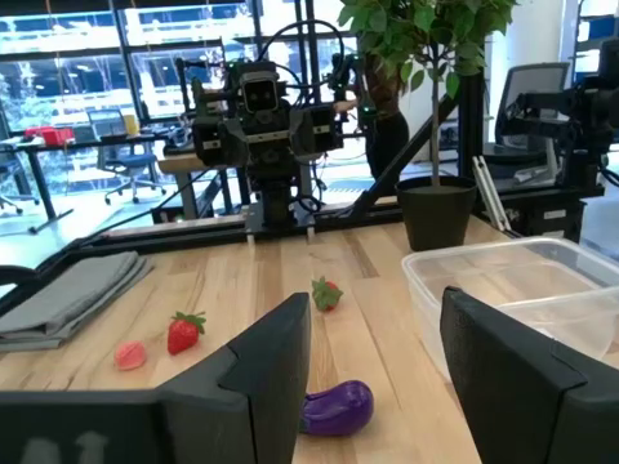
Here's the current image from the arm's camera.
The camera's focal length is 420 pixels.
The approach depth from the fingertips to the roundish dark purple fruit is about 14 centimetres.
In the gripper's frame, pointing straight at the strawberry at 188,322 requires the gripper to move down.
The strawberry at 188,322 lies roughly 38 centimetres from the fingertips.
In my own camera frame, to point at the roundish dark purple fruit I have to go down.
